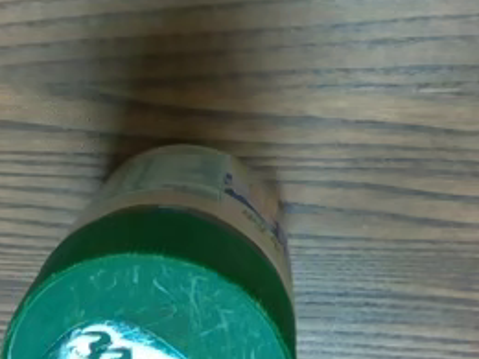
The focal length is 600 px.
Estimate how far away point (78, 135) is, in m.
0.204
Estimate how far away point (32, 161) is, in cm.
20.7
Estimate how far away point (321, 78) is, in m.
0.193
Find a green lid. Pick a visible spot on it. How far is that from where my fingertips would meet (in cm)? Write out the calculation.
Where the fingertips would meet: at (210, 348), depth ~ 9.5 cm
Green lid: at (150, 354), depth ~ 12.4 cm
Ahead = object depth - fingertip depth = 12.4 - 9.5 = 2.9 cm
Right of the fingertips ~ -1.3 cm
Down from the fingertips ~ 1.2 cm
Straight-line distance = sqrt(ahead**2 + right**2 + down**2) = sqrt(2.9**2 + (-1.3)**2 + 1.2**2) = 3.4 cm
